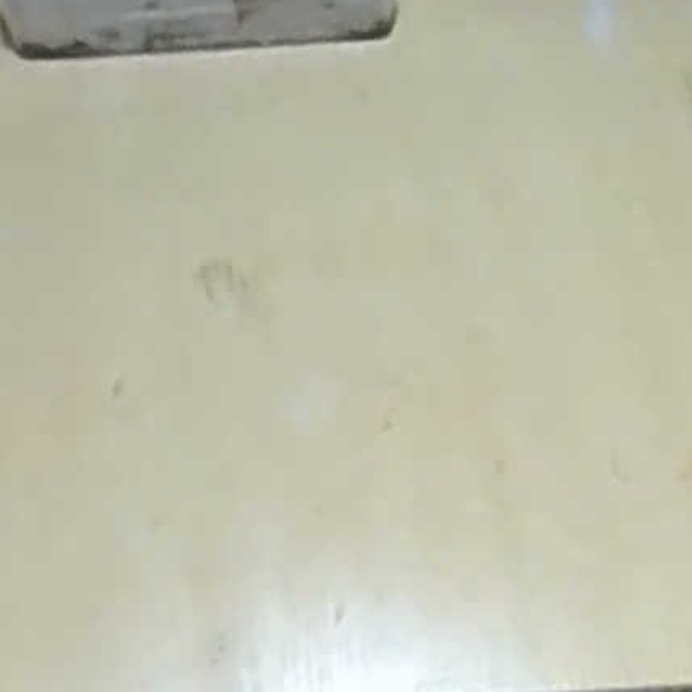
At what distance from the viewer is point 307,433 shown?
22.43 inches

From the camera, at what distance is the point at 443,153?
658mm

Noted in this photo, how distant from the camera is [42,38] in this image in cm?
69.7

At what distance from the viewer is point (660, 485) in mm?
546

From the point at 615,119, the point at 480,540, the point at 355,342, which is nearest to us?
the point at 480,540

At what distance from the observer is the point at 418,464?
1.824 ft

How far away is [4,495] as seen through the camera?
0.56 meters

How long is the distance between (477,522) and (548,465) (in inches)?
1.64

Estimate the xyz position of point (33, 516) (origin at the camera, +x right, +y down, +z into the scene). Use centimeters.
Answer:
(-13.7, 7.5, 55.3)

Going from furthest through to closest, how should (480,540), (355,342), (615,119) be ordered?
(615,119) > (355,342) > (480,540)

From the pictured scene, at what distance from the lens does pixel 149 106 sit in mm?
675

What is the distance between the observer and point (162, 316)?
1.981 ft

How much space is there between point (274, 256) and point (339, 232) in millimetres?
34

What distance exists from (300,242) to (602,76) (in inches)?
7.49

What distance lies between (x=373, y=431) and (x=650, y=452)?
12.3 centimetres

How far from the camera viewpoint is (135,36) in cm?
69.9

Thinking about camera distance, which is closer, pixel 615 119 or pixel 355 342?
pixel 355 342

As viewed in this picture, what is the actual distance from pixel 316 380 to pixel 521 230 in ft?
0.42

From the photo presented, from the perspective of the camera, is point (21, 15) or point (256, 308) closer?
point (256, 308)

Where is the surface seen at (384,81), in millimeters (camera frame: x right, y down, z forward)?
(21, -139, 693)

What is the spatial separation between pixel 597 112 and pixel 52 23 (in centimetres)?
28.8

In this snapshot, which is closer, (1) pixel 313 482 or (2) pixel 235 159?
(1) pixel 313 482

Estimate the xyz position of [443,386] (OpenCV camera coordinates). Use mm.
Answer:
(44, 19, 575)
